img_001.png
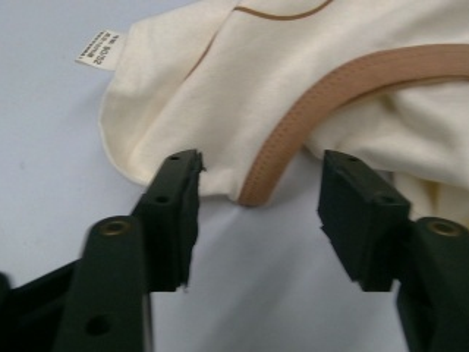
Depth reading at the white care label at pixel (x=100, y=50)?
172 millimetres.
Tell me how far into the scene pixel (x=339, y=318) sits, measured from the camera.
109 millimetres.
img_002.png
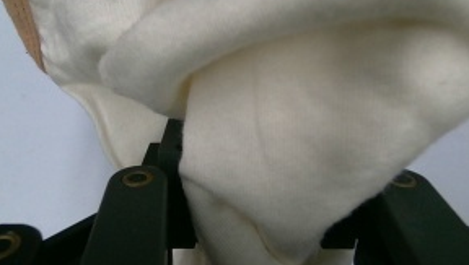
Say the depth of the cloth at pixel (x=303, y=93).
64 millimetres.
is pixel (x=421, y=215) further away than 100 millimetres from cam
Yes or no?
No.
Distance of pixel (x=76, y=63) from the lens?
99 millimetres.
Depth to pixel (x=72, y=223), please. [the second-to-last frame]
132 millimetres.
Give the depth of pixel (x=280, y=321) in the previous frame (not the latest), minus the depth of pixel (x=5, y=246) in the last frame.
51 millimetres.
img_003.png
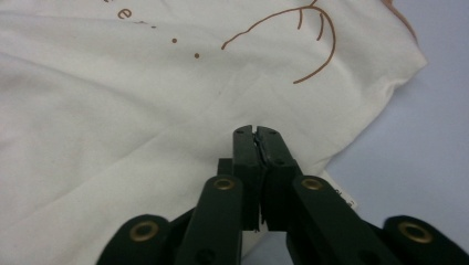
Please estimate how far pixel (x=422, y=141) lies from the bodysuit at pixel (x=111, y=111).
154 millimetres.
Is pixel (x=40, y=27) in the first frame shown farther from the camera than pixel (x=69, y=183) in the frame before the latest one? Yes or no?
No.
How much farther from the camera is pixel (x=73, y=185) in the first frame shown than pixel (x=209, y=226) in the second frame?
60 millimetres.
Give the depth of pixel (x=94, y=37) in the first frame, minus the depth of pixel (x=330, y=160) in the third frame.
58 millimetres.
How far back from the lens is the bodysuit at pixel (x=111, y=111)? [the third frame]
99 millimetres.
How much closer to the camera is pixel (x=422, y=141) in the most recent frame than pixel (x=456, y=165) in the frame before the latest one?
91 millimetres.
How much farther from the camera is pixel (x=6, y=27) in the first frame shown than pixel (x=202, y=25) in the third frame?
39 millimetres.
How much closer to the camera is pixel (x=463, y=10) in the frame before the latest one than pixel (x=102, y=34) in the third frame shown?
86 millimetres.
